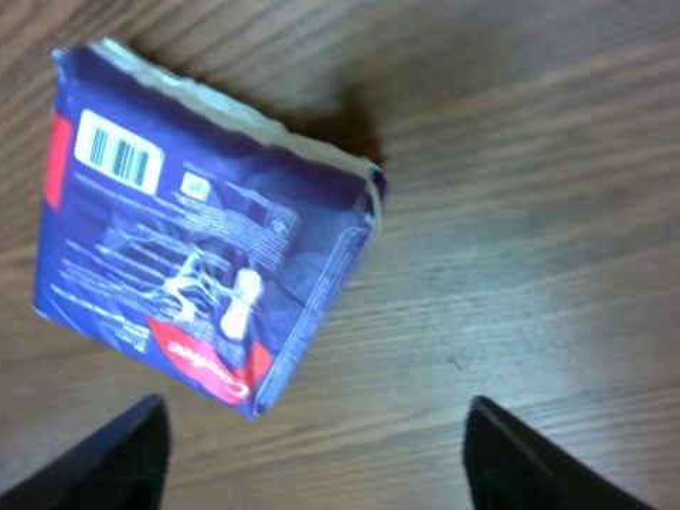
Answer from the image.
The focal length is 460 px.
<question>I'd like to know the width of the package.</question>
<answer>~0.120 m</answer>
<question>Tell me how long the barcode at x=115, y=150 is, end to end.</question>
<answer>~0.033 m</answer>
